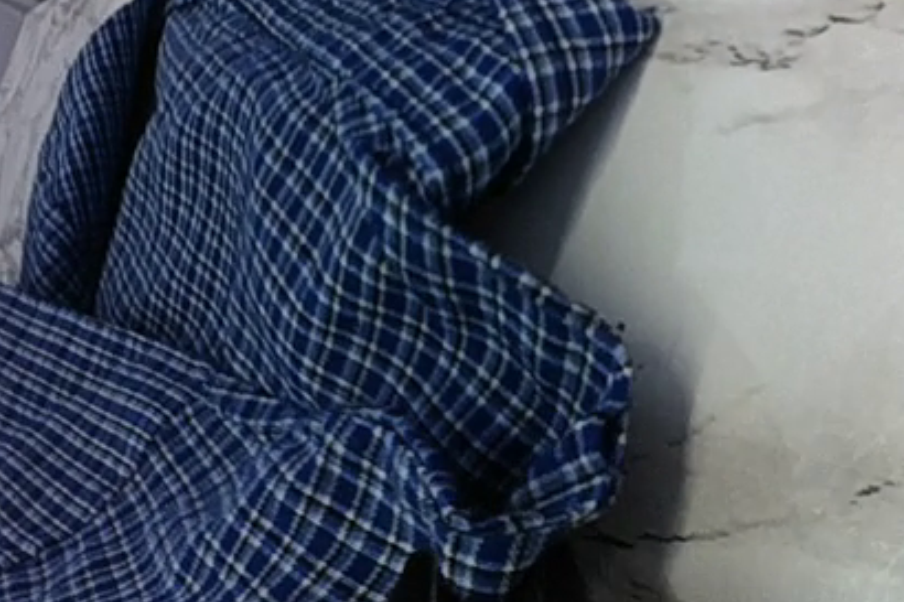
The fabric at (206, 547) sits 48 millimeters from the gripper's fingertips.
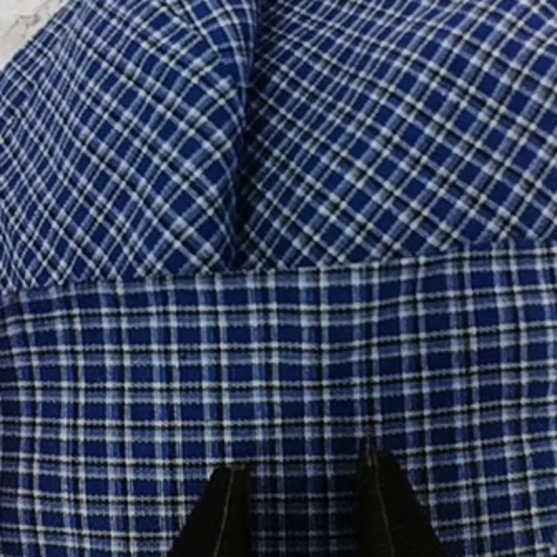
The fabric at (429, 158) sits 71 millimeters from the gripper's fingertips.
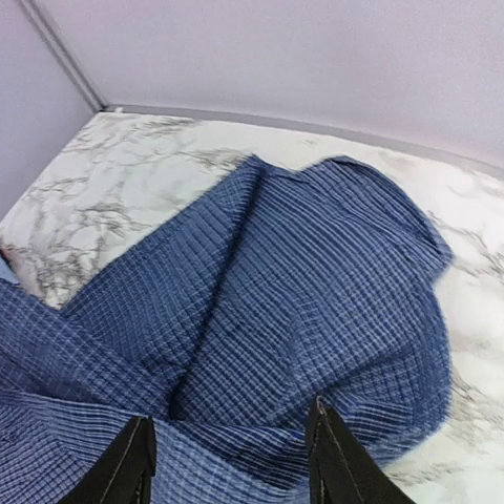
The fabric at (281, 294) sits 205 millimeters from the gripper's fingertips.
